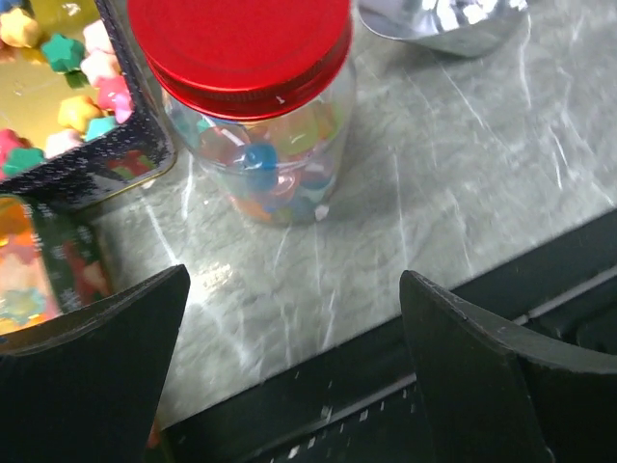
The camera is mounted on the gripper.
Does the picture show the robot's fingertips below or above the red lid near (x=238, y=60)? Below.
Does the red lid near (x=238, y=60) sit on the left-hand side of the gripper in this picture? Yes.
